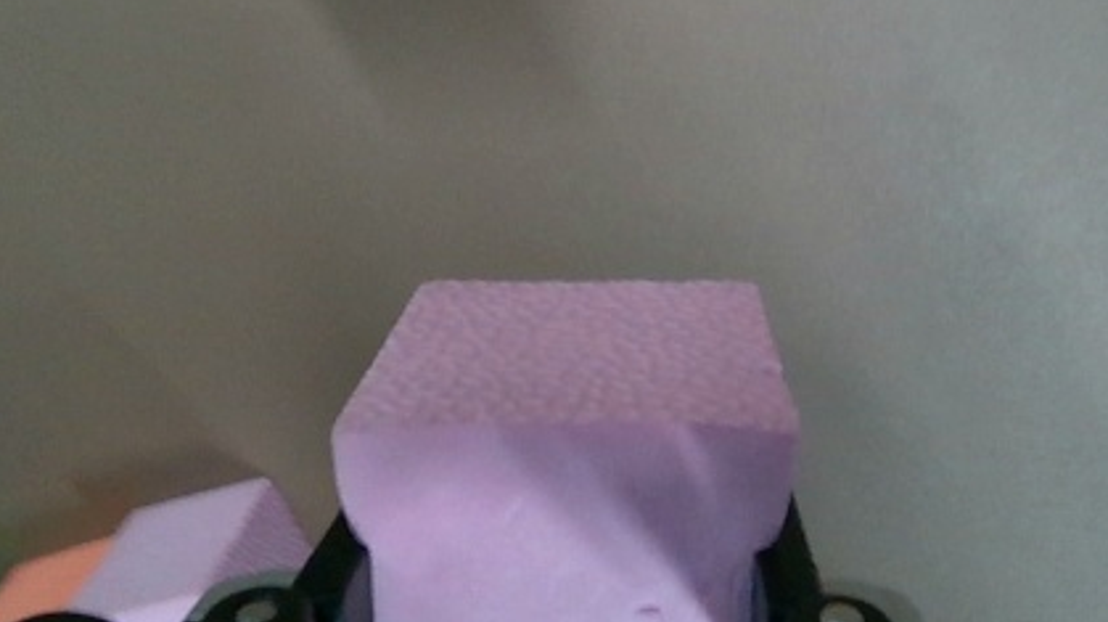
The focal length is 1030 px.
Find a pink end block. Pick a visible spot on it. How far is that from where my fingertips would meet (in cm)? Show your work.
Where the fingertips would meet: at (575, 557), depth ~ 16.4 cm
Pink end block: at (564, 451), depth ~ 13.0 cm
Ahead = object depth - fingertip depth = 13.0 - 16.4 = -3.4 cm
Right of the fingertips ~ 0.1 cm
Down from the fingertips ~ -2.7 cm
Distance = sqrt(ahead**2 + right**2 + down**2) = sqrt((-3.4)**2 + 0.1**2 + (-2.7)**2) = 4.3 cm
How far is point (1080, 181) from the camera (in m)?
0.326
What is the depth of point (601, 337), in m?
0.154
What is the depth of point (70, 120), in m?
0.338
